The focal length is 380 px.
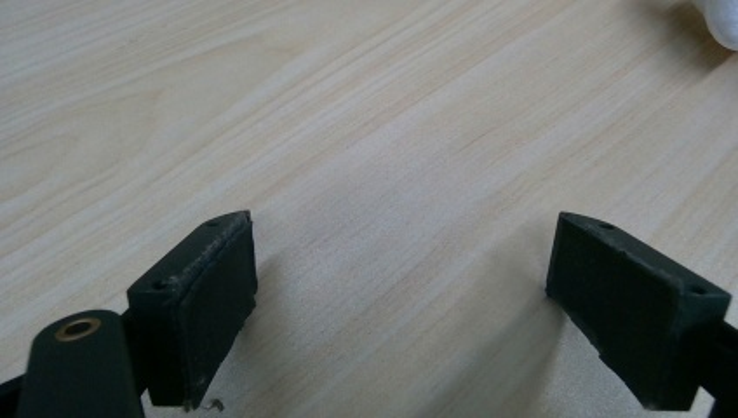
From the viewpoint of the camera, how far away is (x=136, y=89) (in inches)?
5.63

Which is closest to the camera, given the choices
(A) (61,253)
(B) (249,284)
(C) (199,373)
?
(C) (199,373)

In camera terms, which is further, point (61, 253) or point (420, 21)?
point (420, 21)

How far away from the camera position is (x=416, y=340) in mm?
100

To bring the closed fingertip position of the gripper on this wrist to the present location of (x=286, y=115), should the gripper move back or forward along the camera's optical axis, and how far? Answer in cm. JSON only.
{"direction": "forward", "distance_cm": 2.3}

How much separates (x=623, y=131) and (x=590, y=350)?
0.08 m

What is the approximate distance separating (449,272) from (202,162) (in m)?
0.09

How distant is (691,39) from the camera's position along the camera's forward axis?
0.510 feet

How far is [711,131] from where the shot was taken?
133 mm

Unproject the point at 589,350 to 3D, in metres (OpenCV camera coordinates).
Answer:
(0.058, 0.037, 0.099)

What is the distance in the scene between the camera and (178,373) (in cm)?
6.1

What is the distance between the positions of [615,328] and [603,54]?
0.12 meters

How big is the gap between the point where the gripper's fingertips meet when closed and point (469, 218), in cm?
2.2

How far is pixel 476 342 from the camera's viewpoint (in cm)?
10.0

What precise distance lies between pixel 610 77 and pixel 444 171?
0.08 metres

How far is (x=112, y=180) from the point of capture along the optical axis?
124mm

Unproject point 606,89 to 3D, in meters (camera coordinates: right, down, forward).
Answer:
(0.090, -0.045, 0.143)

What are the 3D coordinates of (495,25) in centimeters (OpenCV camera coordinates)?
(5.3, -7.8, 16.0)

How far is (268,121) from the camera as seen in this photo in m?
0.14

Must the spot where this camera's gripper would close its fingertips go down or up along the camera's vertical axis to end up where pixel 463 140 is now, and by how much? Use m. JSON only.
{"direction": "up", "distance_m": 0.031}

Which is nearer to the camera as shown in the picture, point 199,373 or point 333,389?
point 199,373

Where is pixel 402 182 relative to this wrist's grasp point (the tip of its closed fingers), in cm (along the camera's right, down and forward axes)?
(0.1, -1.6, 1.0)

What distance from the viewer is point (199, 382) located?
2.54 inches

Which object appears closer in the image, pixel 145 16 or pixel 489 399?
pixel 489 399

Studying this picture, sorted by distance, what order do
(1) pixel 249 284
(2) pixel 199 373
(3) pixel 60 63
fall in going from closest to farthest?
(2) pixel 199 373 < (1) pixel 249 284 < (3) pixel 60 63

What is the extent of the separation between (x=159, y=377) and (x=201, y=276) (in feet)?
0.06

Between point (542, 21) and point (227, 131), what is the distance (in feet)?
0.45
